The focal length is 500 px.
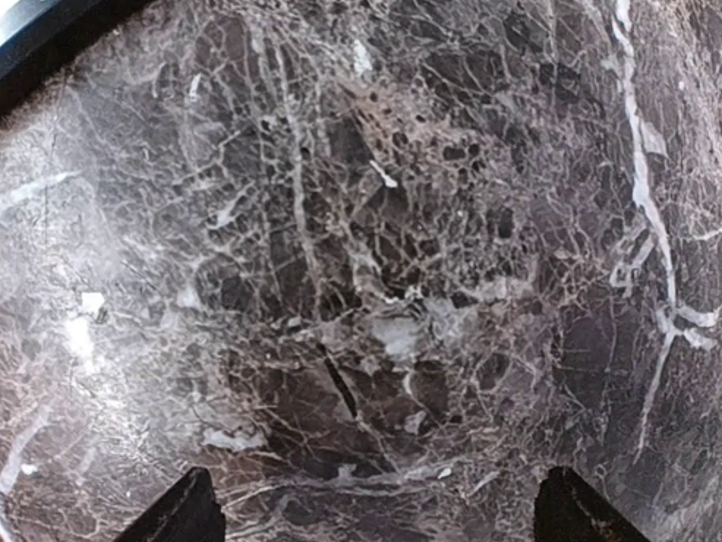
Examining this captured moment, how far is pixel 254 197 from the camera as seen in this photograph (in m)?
0.114

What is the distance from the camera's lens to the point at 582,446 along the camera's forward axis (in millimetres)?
139

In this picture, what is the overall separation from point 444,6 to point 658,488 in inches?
6.86

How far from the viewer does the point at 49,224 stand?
106mm

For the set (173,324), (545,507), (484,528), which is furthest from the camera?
(484,528)

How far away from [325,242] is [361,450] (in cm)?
5.5

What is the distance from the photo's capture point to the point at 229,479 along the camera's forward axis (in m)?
0.122

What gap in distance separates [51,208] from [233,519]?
9.3 centimetres

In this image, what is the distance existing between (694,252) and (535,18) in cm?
9.0

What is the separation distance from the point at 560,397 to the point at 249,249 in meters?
0.095

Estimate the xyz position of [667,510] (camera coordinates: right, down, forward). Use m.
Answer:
(0.114, 0.093, 0.151)

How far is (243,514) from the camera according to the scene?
0.405ft

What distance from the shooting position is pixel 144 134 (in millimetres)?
108

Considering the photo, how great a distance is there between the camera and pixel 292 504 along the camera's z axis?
12.5cm

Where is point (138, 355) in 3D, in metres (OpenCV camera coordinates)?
(-0.054, 0.021, 0.114)

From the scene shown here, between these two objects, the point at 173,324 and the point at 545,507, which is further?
the point at 173,324

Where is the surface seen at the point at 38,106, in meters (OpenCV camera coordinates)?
(-0.080, -0.039, 0.102)

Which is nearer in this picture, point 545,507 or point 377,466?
point 545,507

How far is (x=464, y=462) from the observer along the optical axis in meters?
0.132

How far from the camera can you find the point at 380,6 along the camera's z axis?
0.113 metres

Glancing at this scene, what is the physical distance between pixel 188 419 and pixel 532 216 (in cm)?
10.3

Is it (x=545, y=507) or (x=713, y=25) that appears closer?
(x=545, y=507)

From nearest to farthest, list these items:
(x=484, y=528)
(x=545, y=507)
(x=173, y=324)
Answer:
(x=545, y=507) → (x=173, y=324) → (x=484, y=528)
